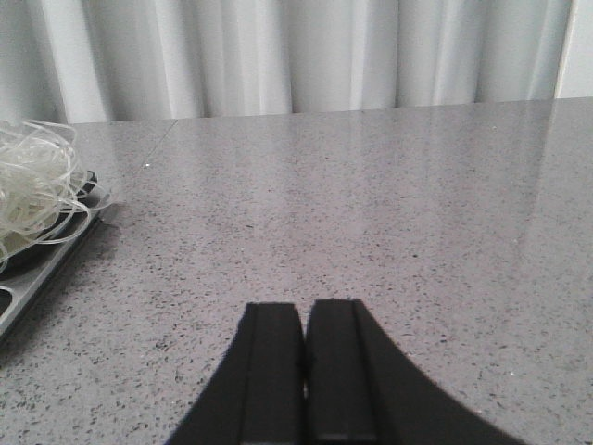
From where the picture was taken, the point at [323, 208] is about 38.0 cm away.
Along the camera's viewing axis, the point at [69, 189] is 32.3 cm out.
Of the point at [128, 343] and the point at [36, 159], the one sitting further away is the point at [36, 159].
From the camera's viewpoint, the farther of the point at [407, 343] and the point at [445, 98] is the point at [445, 98].
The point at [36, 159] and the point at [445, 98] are 57.5 cm apart.
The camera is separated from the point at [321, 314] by 10.2 cm.
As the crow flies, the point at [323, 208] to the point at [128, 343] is 19.3 cm.
